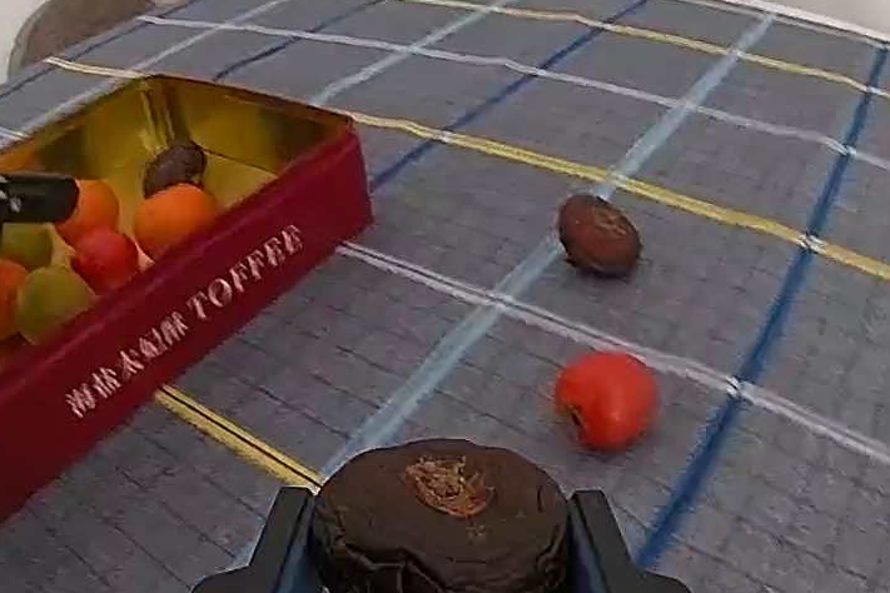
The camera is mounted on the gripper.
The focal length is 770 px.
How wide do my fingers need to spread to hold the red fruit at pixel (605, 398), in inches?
1.3 inches.

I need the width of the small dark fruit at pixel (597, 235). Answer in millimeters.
39 millimeters.

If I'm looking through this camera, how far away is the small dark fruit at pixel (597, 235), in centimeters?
30.7 centimeters.

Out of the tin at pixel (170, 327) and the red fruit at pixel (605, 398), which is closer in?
The red fruit.

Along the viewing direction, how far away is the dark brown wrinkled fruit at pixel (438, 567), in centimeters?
9.6 centimeters.

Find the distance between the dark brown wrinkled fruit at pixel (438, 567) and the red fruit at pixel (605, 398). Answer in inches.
5.8 inches.

